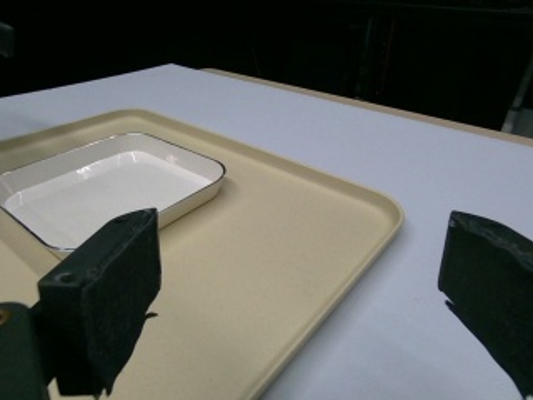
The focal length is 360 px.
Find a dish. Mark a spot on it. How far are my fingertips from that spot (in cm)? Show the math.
Where the fingertips would meet: at (292, 220), depth ≈ 11.2 cm
Dish: at (109, 189), depth ≈ 32.5 cm
Forward = object depth − fingertip depth = 32.5 − 11.2 = 21.3 cm
Right of the fingertips ≈ -14.8 cm
Down from the fingertips ≈ -1.6 cm
Straight-line distance = √(forward² + right² + down²) = √(21.3² + (-14.8)² + (-1.6)²) = 26.0 cm
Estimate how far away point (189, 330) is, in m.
0.201
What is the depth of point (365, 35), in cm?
161.6
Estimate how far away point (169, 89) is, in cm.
60.2
